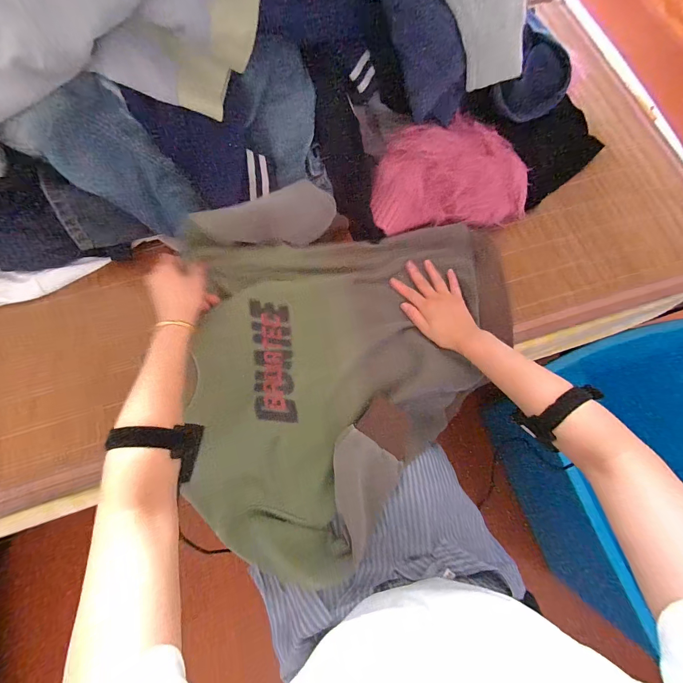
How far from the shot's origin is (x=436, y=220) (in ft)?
1.772

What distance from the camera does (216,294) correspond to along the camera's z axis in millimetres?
492

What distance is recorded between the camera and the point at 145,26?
0.337 meters

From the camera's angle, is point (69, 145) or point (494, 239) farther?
point (494, 239)

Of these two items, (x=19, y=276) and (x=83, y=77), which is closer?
(x=83, y=77)

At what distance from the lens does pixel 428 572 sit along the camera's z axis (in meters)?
0.460

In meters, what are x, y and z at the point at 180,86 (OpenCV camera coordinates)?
(-0.191, -0.303, 0.376)

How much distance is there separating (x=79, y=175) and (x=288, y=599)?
0.637 meters

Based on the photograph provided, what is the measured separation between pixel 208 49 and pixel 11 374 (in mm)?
572

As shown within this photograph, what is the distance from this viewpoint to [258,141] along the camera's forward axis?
463 millimetres

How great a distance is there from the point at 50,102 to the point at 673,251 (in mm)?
946

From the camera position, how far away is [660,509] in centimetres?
29.3

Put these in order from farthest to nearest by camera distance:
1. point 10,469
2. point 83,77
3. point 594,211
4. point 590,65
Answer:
1. point 590,65
2. point 594,211
3. point 10,469
4. point 83,77

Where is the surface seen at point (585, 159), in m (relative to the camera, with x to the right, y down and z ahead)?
(0.435, -0.324, 0.563)

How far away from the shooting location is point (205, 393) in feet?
1.601

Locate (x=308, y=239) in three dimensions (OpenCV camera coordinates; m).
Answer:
(-0.054, -0.166, 0.514)

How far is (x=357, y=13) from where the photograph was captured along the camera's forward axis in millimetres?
426

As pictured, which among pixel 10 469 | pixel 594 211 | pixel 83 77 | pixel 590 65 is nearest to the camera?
pixel 83 77

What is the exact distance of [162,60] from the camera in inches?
14.10

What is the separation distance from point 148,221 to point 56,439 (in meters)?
0.366

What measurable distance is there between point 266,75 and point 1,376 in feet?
2.047

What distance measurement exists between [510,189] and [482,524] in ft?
1.825

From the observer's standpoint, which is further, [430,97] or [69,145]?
[430,97]
